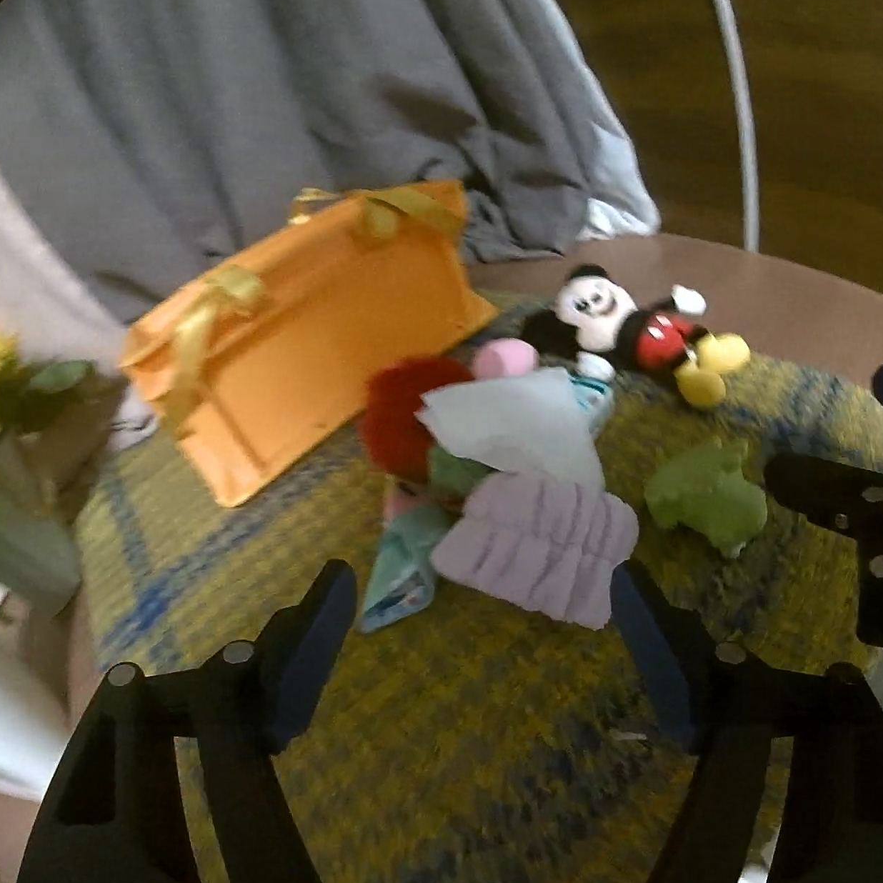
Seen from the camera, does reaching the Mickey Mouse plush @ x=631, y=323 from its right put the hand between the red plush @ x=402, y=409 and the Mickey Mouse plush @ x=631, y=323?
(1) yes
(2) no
2

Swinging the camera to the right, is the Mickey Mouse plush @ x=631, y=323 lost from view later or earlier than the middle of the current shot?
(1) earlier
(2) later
2

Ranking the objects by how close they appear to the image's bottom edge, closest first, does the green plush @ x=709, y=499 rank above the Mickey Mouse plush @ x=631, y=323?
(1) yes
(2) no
1

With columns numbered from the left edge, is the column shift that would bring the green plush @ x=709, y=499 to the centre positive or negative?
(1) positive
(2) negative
2

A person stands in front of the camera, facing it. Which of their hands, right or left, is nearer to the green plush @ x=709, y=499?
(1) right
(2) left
2

